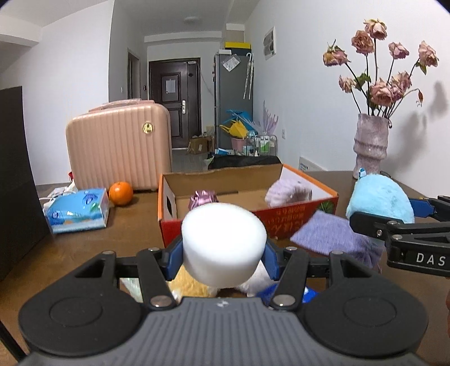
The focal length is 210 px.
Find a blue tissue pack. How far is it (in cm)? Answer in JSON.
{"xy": [75, 210], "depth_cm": 35.3}
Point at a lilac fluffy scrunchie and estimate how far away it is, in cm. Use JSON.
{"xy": [286, 191], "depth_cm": 40.9}
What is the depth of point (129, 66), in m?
3.022
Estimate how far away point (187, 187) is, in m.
0.514
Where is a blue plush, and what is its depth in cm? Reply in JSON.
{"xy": [379, 197], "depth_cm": 15.0}
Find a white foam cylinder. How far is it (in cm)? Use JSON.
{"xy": [223, 241], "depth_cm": 12.0}
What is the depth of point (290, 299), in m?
0.060
